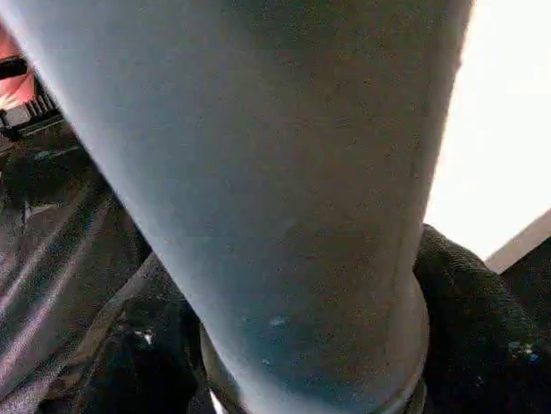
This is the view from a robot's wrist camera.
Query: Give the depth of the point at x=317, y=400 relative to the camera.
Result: 74 mm
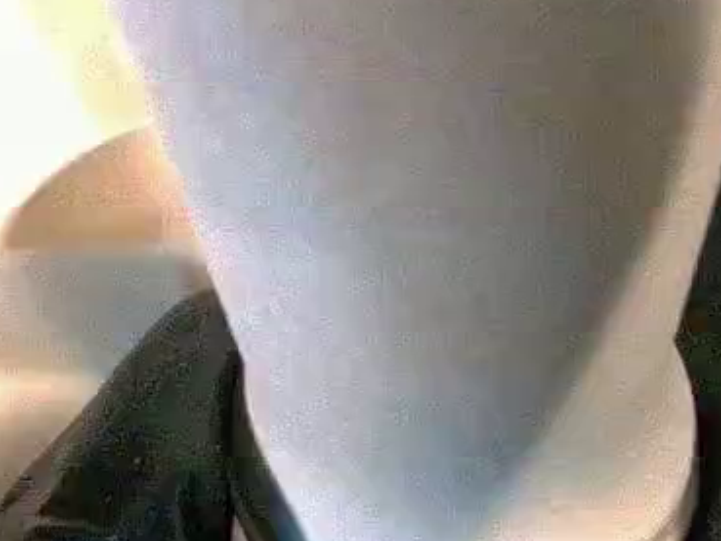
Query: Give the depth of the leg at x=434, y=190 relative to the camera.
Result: 47 mm
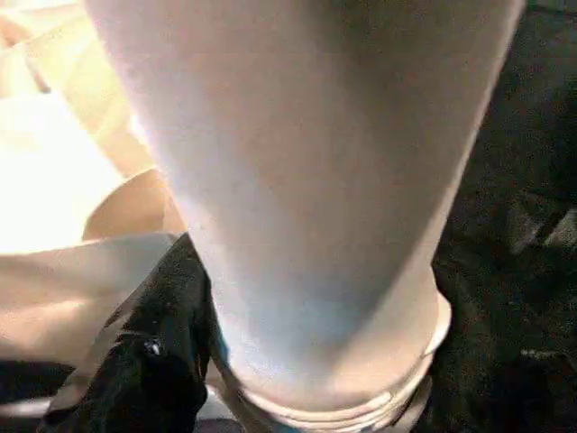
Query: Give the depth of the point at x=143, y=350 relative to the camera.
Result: 61 mm
